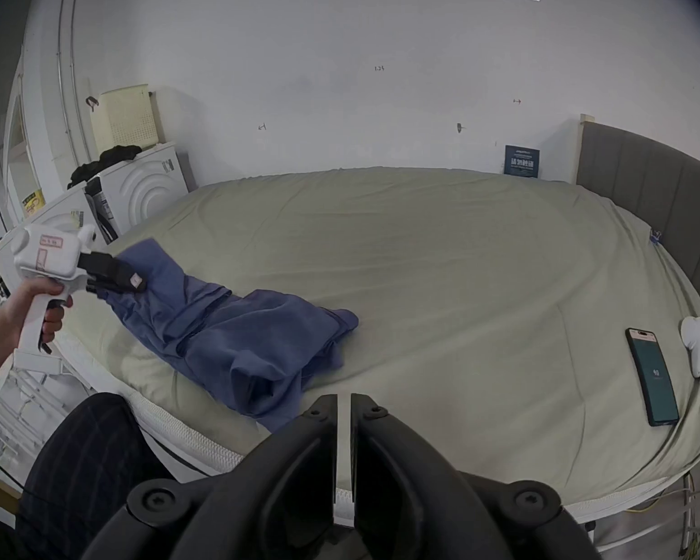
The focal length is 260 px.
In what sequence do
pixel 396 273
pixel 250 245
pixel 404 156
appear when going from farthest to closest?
1. pixel 404 156
2. pixel 250 245
3. pixel 396 273

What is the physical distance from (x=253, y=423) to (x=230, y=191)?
3.507ft

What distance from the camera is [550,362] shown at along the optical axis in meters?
0.242

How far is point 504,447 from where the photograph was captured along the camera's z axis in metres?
0.181

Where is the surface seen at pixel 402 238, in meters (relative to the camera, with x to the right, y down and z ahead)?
(0.105, -0.083, 0.500)

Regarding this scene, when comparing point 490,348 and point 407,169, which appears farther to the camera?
point 407,169

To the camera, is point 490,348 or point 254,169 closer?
point 490,348

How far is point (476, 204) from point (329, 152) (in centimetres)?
84.1

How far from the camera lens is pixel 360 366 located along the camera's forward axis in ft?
0.927

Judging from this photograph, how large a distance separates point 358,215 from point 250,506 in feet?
2.013

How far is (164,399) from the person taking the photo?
0.854ft

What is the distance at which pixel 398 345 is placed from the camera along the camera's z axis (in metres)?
0.301

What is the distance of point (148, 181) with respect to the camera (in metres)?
1.071

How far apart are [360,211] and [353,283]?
0.287 m

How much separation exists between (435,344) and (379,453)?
0.246m

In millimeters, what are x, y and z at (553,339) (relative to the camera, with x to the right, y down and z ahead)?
(270, 76, 266)

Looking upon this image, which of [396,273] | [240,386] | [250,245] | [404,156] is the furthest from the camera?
[404,156]

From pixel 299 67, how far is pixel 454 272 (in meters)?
1.216

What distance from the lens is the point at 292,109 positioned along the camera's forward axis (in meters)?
1.090

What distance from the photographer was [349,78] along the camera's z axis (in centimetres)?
94.3

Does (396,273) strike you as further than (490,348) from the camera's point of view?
Yes

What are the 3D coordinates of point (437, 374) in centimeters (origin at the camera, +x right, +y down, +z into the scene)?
(9.7, 10.3, 26.0)

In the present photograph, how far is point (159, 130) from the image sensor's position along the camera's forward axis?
1.249 meters
